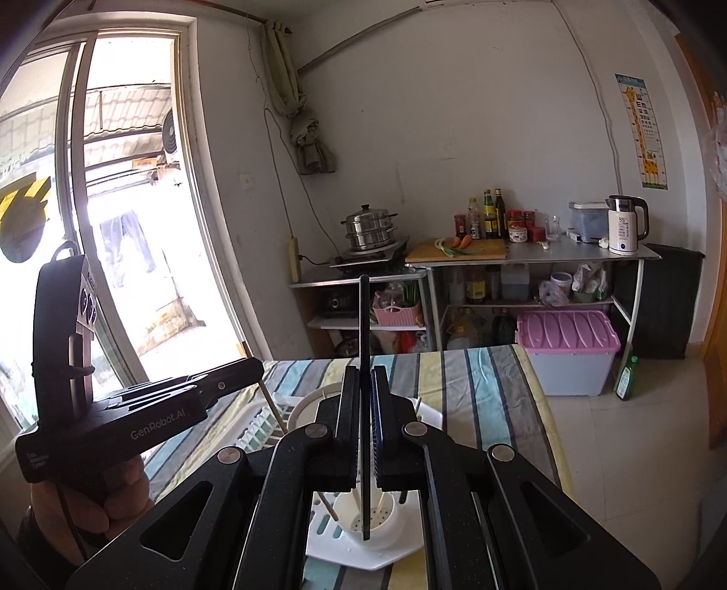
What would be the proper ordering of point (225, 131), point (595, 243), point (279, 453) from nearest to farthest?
point (279, 453), point (595, 243), point (225, 131)

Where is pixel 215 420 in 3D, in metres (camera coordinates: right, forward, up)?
(-0.314, 0.504, -0.249)

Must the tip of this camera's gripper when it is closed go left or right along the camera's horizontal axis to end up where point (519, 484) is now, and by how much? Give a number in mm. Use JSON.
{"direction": "right", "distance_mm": 39}

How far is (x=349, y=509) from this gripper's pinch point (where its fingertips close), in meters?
0.213

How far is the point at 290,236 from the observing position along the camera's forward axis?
1449mm

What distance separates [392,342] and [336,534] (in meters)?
1.395

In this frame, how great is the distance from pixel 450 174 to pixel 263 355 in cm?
137.9

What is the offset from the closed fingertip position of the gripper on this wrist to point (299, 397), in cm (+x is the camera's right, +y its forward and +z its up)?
(-12.3, 39.4, -14.6)

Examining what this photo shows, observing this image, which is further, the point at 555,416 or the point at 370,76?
the point at 370,76

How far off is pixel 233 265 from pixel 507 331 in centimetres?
144.3

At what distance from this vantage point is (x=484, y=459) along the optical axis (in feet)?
0.220

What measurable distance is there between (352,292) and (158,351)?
9.503 ft

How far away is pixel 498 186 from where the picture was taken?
48.81 inches

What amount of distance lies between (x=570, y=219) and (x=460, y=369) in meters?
1.232

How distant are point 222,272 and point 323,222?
30.79 inches

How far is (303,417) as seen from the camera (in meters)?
0.381

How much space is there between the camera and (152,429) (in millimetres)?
84

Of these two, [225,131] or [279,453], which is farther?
[225,131]

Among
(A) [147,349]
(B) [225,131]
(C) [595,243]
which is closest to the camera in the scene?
(C) [595,243]

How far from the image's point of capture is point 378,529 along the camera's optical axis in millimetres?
205

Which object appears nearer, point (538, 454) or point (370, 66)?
point (538, 454)

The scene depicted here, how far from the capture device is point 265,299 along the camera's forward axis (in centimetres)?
132.4

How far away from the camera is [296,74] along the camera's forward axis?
1.195m

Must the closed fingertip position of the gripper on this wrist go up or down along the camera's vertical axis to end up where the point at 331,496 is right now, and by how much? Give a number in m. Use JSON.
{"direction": "down", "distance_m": 0.220}

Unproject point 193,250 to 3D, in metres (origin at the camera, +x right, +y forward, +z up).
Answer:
(-1.747, 2.496, 0.561)

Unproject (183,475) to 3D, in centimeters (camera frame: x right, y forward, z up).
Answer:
(-32.3, 36.0, -31.0)

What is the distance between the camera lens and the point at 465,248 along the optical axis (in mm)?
1159
